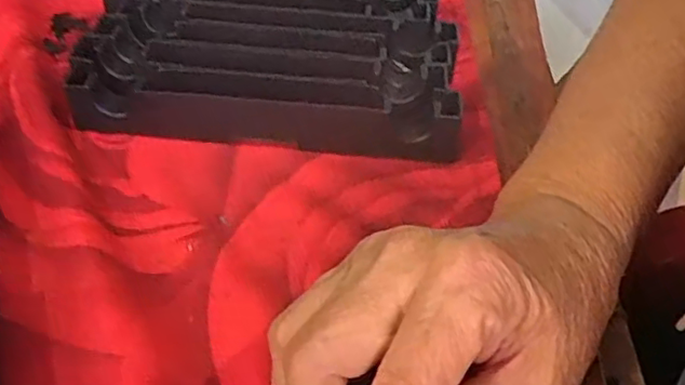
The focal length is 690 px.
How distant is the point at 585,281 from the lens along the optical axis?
22.6cm

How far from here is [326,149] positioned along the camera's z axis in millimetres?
351

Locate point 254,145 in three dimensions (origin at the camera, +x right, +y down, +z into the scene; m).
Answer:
(-0.045, -0.024, 0.352)

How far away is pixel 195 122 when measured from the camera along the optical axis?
1.138ft

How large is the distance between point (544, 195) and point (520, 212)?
0.01 metres

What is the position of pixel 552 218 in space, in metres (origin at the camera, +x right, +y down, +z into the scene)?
(0.076, 0.010, 0.247)

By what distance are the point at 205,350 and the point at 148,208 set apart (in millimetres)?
84

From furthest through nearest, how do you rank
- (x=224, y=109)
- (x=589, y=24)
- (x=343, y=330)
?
(x=589, y=24) > (x=224, y=109) > (x=343, y=330)

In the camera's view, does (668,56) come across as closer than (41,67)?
Yes

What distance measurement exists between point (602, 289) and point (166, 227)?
18.3cm

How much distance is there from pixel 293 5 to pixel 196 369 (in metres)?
0.23

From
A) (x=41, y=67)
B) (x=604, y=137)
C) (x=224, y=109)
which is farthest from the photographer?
(x=41, y=67)

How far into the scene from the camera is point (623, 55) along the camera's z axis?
0.29 metres

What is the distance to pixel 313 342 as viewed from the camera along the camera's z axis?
20.3 cm

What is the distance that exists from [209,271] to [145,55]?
0.449ft

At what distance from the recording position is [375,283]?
8.43 inches

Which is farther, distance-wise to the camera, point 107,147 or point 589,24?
point 589,24

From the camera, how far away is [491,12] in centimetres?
48.1

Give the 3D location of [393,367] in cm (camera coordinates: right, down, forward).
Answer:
(1.5, 5.0, 19.7)

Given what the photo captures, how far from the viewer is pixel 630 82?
0.926ft

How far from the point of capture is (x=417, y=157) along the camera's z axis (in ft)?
1.15

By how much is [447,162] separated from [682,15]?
0.12 meters

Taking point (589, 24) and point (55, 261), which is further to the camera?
point (589, 24)
